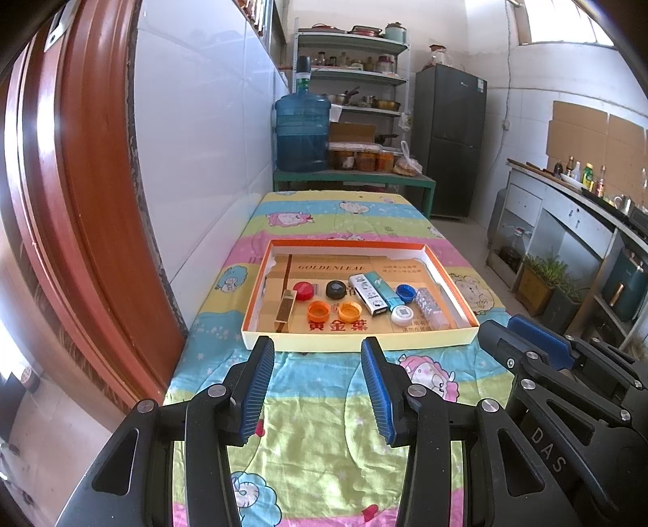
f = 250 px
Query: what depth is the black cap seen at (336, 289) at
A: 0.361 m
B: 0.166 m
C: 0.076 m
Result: A
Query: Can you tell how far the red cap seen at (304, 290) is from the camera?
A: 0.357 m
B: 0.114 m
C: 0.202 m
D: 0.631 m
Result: A
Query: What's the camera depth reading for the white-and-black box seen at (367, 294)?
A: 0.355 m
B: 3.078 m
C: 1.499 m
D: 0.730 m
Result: A
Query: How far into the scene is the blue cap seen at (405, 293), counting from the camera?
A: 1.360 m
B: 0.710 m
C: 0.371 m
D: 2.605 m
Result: C
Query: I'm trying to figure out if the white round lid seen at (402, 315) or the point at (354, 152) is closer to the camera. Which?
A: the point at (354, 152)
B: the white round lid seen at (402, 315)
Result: B
